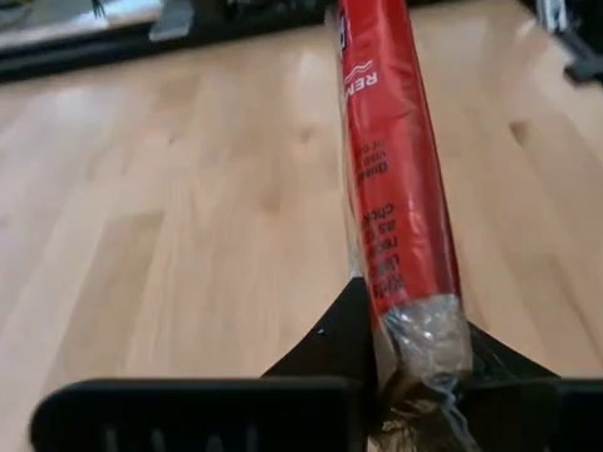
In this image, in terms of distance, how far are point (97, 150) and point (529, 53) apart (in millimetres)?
439

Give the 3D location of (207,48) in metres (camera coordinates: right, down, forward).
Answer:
(-0.118, -0.227, 0.534)

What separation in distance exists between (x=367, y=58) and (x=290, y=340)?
0.607ft

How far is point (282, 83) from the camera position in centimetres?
43.7

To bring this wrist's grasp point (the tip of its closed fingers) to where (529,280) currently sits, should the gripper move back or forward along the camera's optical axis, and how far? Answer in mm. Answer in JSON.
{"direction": "forward", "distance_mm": 119}

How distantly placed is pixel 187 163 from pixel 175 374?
0.197 m

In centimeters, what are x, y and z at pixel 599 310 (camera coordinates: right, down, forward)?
(16.3, 4.7, 20.6)

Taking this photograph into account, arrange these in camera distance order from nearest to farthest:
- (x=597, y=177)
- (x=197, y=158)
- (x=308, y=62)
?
(x=597, y=177) → (x=197, y=158) → (x=308, y=62)

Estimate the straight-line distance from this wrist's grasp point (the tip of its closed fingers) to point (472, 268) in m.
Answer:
0.158

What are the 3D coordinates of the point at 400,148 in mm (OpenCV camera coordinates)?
(18, -14, 74)

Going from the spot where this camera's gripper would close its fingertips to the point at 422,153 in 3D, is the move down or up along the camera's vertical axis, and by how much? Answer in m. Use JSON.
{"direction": "up", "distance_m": 0.033}

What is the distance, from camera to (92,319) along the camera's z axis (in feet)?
0.925

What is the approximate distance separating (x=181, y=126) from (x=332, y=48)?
19.2 centimetres

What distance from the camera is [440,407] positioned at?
0.062 m

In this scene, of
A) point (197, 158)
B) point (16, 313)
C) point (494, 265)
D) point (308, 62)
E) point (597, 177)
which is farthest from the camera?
point (308, 62)

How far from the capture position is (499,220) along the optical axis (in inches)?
10.24

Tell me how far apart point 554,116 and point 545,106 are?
0.016 metres

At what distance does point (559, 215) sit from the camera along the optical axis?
0.252 m

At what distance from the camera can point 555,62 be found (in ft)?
1.196

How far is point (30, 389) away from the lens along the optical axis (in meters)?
0.257

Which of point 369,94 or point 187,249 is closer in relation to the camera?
point 369,94

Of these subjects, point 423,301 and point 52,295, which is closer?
point 423,301

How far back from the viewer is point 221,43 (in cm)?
53.4

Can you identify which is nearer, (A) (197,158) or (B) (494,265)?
(B) (494,265)

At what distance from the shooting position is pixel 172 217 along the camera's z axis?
33.2 centimetres

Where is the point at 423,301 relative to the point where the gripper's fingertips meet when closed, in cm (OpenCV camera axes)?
(-0.2, -0.8, -4.4)

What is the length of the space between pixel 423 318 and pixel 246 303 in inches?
8.23
